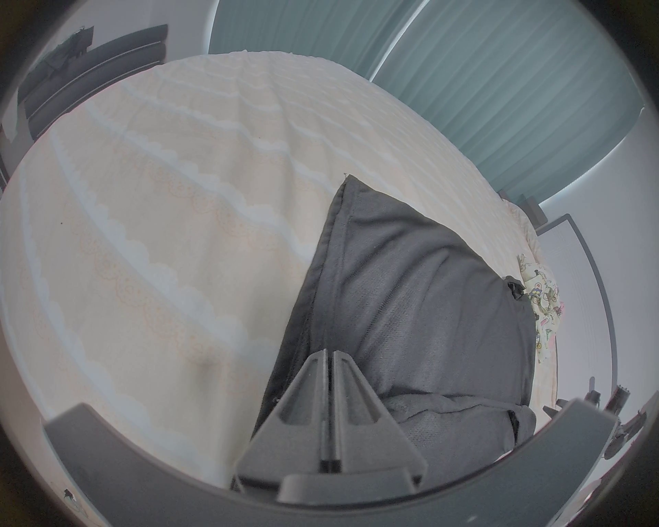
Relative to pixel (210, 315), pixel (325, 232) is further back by 5.4 cm.
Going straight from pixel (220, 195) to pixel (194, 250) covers 5.0 cm.
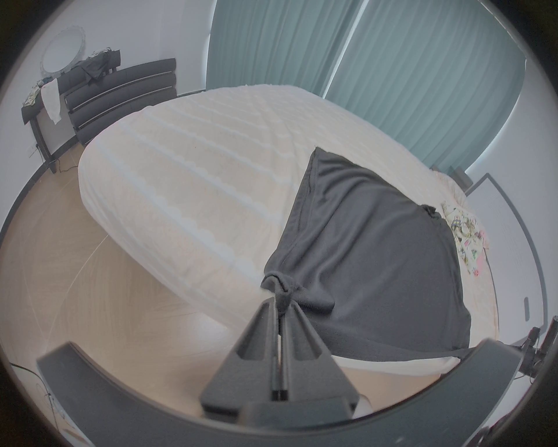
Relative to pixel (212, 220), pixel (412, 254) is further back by 6.5 cm.
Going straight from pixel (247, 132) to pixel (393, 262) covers 40.9 cm.
